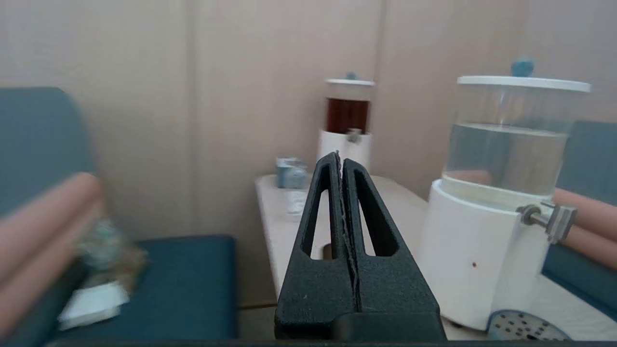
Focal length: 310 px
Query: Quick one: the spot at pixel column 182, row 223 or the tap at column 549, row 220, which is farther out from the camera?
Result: I'd go with the spot at pixel column 182, row 223.
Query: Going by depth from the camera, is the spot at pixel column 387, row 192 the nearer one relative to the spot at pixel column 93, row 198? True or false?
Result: False
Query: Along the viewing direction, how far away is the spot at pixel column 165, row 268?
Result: 1196mm or so.
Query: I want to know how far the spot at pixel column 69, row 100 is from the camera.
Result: It's 1069mm away.
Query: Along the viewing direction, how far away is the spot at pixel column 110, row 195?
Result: Close to 1321mm.
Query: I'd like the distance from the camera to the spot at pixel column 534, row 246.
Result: About 529mm from the camera.
